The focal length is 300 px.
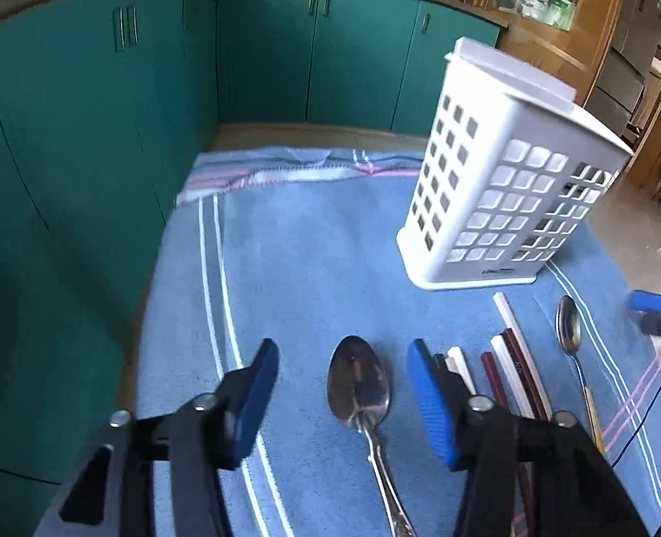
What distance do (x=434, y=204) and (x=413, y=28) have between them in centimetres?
127.2

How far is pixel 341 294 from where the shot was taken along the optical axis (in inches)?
8.28

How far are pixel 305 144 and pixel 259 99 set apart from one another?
1.046ft

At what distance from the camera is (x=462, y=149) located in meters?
0.15

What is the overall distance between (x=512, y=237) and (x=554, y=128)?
0.09 metres

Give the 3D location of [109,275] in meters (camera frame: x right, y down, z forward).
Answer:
(-0.457, 0.014, 0.502)

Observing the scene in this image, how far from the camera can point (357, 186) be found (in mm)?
282

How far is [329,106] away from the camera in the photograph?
1260 mm

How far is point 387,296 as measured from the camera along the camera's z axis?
0.21 meters

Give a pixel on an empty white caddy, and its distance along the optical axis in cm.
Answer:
(499, 192), 14.7 cm

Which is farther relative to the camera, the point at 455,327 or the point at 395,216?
the point at 395,216

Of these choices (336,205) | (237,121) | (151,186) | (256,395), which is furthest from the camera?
(237,121)

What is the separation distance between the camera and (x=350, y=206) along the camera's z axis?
0.27m

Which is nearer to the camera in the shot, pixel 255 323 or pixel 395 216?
pixel 255 323

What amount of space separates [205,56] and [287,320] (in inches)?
46.20

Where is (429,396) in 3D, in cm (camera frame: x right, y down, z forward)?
(3.1, 4.1, 8.6)

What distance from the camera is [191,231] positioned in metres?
0.23

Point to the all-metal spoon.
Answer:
[361,394]

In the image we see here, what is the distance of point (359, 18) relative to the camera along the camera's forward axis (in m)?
0.93
